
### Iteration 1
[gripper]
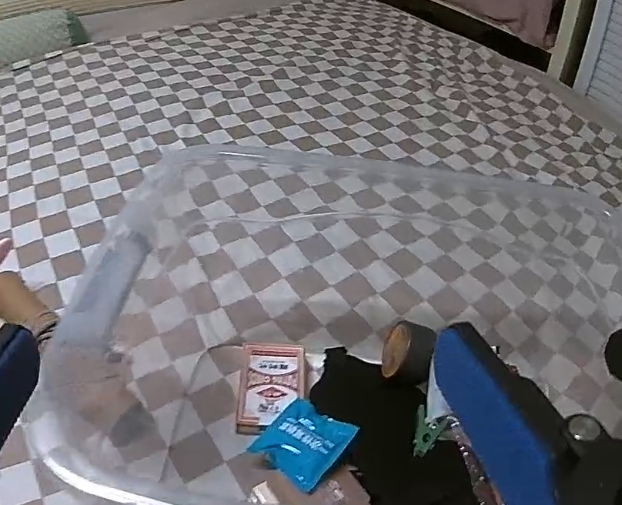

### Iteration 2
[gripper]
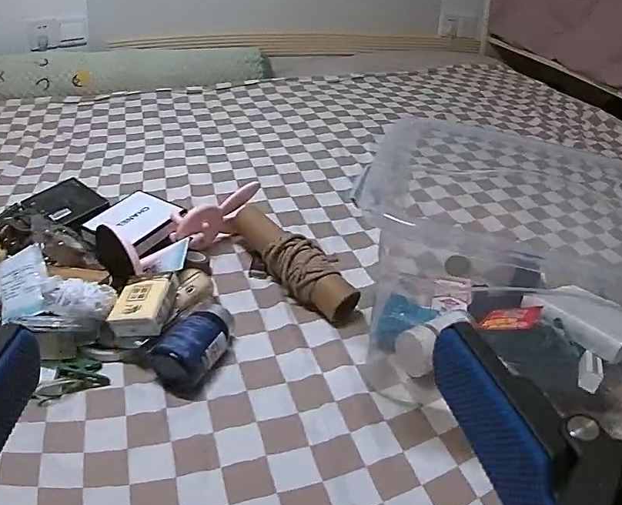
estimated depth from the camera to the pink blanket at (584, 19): 45.9 inches
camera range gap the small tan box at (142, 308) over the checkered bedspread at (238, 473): 3.0 inches
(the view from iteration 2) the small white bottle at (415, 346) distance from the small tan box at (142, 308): 10.1 inches
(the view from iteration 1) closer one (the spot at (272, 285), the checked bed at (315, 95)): the spot at (272, 285)
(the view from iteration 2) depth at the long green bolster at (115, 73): 42.7 inches
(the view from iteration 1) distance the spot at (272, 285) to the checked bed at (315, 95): 19.8 inches
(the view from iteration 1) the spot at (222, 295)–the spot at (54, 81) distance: 25.0 inches
